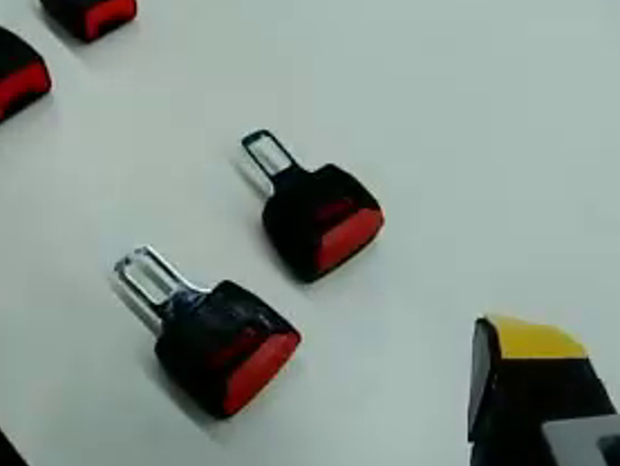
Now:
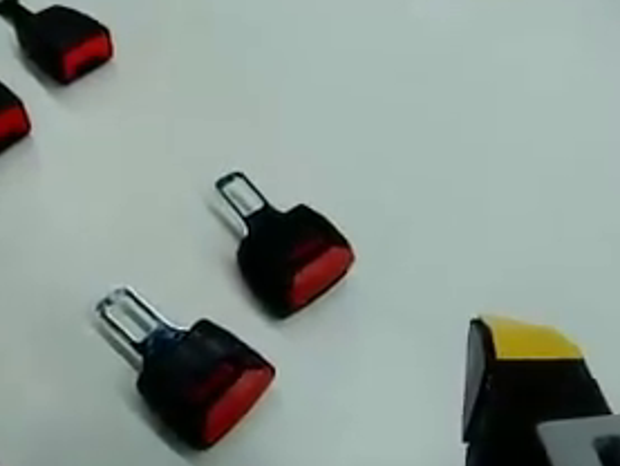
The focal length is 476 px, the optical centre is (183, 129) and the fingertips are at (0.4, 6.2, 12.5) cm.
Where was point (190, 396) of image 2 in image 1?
[210, 363]
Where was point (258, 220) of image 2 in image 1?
[285, 180]
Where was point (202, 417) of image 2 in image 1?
[223, 385]
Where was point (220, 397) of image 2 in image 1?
[242, 364]
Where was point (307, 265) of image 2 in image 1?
[335, 227]
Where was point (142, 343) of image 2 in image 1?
[161, 306]
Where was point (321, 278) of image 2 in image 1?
[349, 241]
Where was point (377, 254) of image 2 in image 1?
[403, 215]
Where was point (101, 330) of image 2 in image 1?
[120, 292]
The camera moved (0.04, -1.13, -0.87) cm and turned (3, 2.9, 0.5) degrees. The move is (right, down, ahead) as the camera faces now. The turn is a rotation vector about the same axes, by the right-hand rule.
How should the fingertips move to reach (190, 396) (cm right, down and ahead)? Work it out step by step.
Match in image 1: (210, 363)
Lens distortion: too large to triangulate
Depth by eye ≈ 18.9 cm
Right of the camera ≈ 0.3 cm
Down from the camera ≈ 12.0 cm
From the fingertips = (right, down, depth) − fingertips = (0.3, 12.0, 18.9) − (0.4, 6.2, 12.5) = (-0.1, 5.8, 6.4) cm
Would the fingertips close on that exact spot? no
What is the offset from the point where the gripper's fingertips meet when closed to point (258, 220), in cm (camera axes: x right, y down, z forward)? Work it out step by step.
Match in image 1: (285, 180)
Lens distortion: too large to triangulate
Depth by eye ≈ 26.9 cm
Right of the camera ≈ 4.3 cm
Down from the camera ≈ 5.3 cm
From the fingertips = (right, down, depth) − fingertips = (4.3, 5.3, 26.9) − (0.4, 6.2, 12.5) = (3.9, -0.9, 14.4) cm
Would the fingertips close on that exact spot? no
